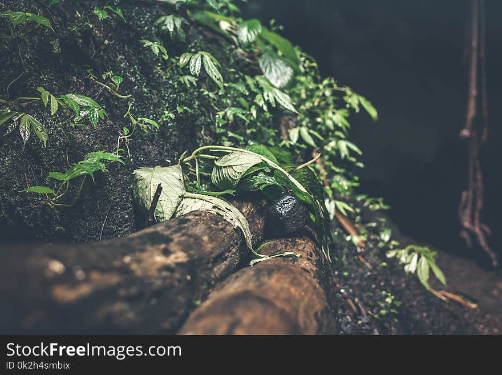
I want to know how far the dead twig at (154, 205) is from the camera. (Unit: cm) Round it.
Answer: 43 centimeters
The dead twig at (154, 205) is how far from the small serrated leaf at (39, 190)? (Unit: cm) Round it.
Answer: 13 centimeters
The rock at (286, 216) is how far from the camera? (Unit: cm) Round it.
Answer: 48 centimeters
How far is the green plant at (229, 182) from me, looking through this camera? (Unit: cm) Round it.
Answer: 49 centimeters
